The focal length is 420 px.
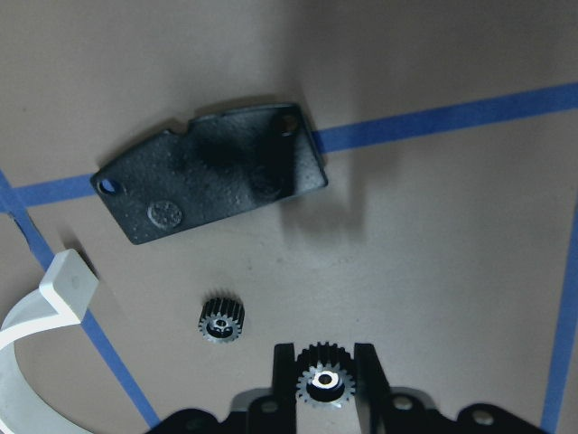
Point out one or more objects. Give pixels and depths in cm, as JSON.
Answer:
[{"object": "small dark bearing gear", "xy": [325, 382], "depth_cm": 12.7}, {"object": "white arc strip", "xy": [45, 307], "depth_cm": 19.2}, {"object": "flat black plate", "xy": [213, 172], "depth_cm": 16.0}]

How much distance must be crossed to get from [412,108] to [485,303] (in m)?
0.108

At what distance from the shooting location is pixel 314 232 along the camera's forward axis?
0.185 m

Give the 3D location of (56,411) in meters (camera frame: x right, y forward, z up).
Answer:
(-0.150, 0.267, -0.123)

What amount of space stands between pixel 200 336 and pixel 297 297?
6.0 centimetres

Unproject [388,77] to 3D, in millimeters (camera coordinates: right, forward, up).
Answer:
(35, 149, 50)

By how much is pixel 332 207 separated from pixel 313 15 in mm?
74

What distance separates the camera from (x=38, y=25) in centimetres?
14.4

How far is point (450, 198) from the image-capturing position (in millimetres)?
174

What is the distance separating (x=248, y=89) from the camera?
0.153 m

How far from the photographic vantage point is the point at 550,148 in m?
0.161

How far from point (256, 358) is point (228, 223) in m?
0.089

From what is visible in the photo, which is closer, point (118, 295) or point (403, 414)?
point (403, 414)

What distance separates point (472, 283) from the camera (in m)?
0.198

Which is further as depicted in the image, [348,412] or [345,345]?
[345,345]

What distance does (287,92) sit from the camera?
6.04 inches

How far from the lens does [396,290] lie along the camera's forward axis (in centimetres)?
20.1
